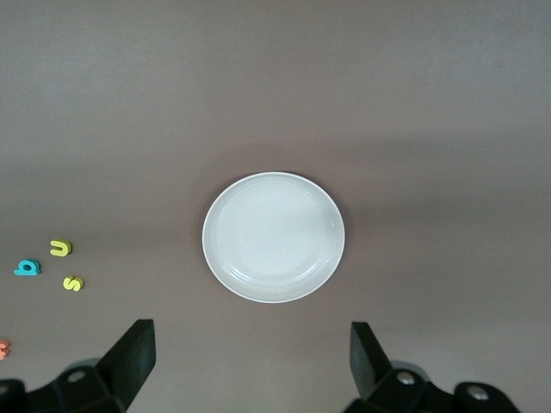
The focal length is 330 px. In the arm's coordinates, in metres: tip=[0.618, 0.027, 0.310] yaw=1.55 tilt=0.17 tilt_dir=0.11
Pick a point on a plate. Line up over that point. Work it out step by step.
Plate: pixel (274, 227)
Where the gripper would land: (262, 188)
Offset right in the image ≈ 0.016 m
Offset up in the image ≈ -0.059 m
Image right, in the arm's axes = (cos(yaw), sin(yaw)) = (cos(1.55), sin(1.55)) = (0.021, 1.000)
Image up, in the arm's axes = (-sin(yaw), cos(yaw)) = (-1.000, 0.021)
Move = offset right × image right + offset up × image up = 0.016 × (0.021, 1.000) + (-0.059) × (-1.000, 0.021) = (0.059, 0.015) m
Target = tip + move = (0.618, 0.027) + (0.059, 0.015) = (0.677, 0.042) m
Length of the move = √(0.059² + 0.015²) = 0.061 m
Lined up already (within 0.02 m)? 0.061 ≥ 0.02, so no
